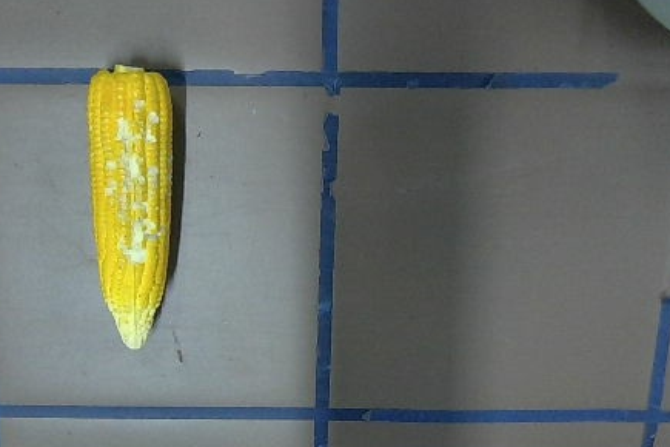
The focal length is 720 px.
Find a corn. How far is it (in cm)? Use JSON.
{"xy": [128, 110], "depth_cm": 42.3}
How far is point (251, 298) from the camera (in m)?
0.506
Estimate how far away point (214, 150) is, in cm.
47.9
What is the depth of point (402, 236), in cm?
49.4
